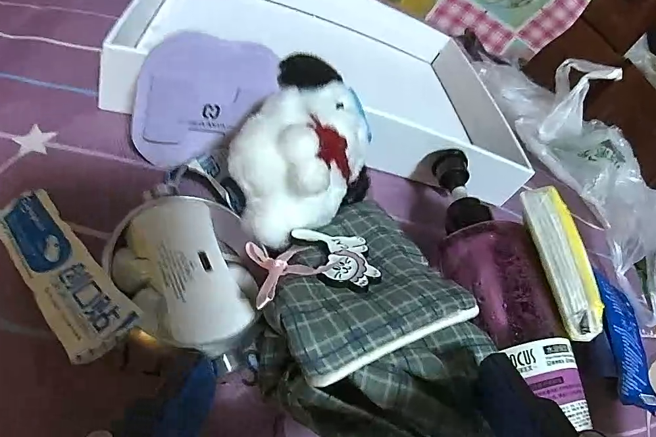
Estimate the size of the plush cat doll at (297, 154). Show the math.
Physical size ≈ 5.0 cm
Edges: (266, 99), (332, 218)
Size in the image = √((332 - 266)² + (218 - 99)²) = 136 px
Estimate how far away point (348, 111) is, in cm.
15.8
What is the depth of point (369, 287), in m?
0.129
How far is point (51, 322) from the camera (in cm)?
10.0
